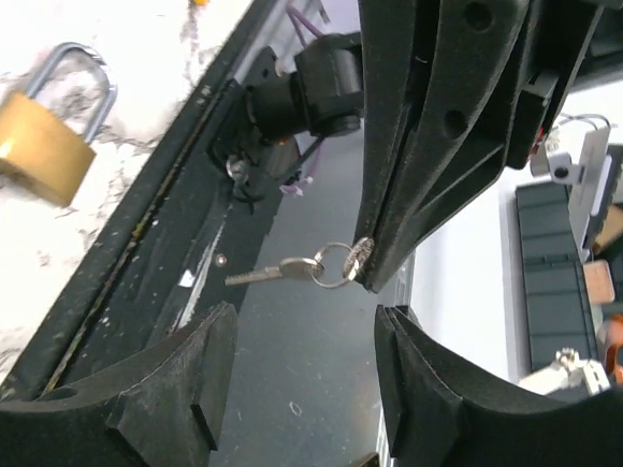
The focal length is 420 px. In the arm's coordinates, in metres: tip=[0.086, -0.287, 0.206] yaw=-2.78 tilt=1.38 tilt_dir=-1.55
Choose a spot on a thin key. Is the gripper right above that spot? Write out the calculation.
Thin key: pixel (306, 271)
Where the gripper would land: (20, 347)
Offset right in the picture ≈ 0.012 m
Offset up in the picture ≈ 0.021 m
Picture right, in the arm's axes = (cos(yaw), sin(yaw)) = (cos(-2.78), sin(-2.78)) = (-0.935, -0.354)
Picture up, in the arm's axes = (-sin(yaw), cos(yaw)) = (0.354, -0.935)
Move = offset right * picture right + offset up * picture up = 0.012 * (-0.935, -0.354) + 0.021 * (0.354, -0.935) = (-0.004, -0.024) m
Target = tip + move = (0.086, -0.287) + (-0.004, -0.024) = (0.082, -0.311) m
Length of the move = sqrt((-0.004)^2 + (-0.024)^2) = 0.024 m
Lined up (within 0.02 m)? 0.024 >= 0.02, so no
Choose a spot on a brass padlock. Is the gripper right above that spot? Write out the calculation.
Brass padlock: pixel (25, 142)
Where the gripper would land: (20, 347)
Offset right in the picture ≈ -0.030 m
Offset up in the picture ≈ 0.113 m
Picture right, in the arm's axes = (cos(yaw), sin(yaw)) = (cos(-2.78), sin(-2.78)) = (-0.935, -0.354)
Picture up, in the arm's axes = (-sin(yaw), cos(yaw)) = (0.354, -0.935)
Move = offset right * picture right + offset up * picture up = -0.030 * (-0.935, -0.354) + 0.113 * (0.354, -0.935) = (0.068, -0.095) m
Target = tip + move = (0.086, -0.287) + (0.068, -0.095) = (0.154, -0.382) m
Length of the move = sqrt(0.068^2 + (-0.095)^2) = 0.117 m
Lined up (within 0.02 m)? 0.117 >= 0.02, so no
